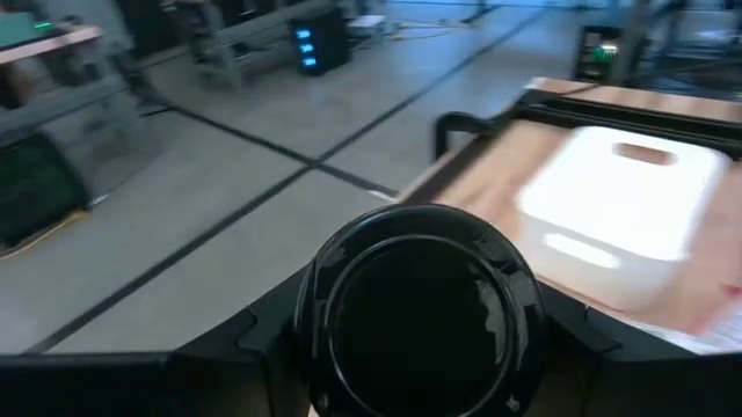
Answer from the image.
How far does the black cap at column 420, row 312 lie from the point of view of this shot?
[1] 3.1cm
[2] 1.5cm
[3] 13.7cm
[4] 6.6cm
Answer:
[4]
